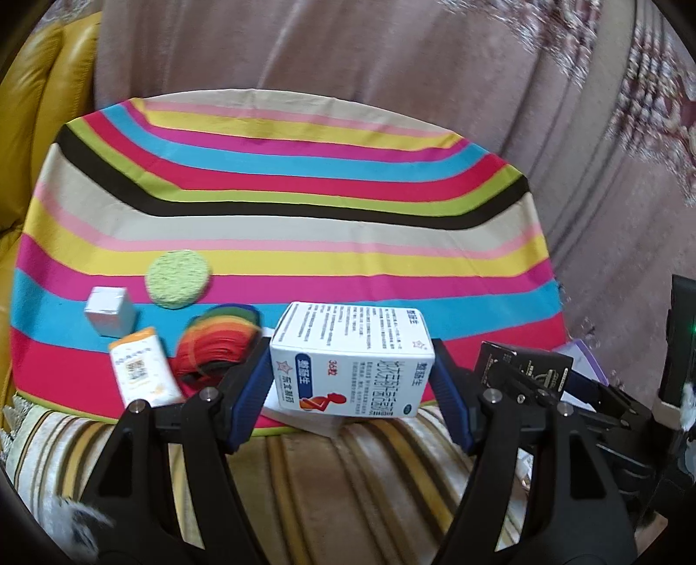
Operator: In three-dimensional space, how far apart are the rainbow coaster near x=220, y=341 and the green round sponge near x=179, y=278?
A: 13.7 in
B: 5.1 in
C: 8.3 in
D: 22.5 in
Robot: B: 5.1 in
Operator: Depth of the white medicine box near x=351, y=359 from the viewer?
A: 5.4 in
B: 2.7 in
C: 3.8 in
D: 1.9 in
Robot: C: 3.8 in
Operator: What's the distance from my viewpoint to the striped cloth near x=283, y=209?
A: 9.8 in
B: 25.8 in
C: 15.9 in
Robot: C: 15.9 in
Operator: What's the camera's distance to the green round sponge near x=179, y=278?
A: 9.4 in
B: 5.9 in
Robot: A: 9.4 in
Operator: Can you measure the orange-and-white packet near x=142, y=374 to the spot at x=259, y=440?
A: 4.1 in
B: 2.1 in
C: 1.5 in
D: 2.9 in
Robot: A: 4.1 in
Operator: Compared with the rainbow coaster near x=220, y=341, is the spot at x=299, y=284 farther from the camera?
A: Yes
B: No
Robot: A: Yes
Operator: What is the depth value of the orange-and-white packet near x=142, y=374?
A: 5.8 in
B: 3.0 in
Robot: A: 5.8 in
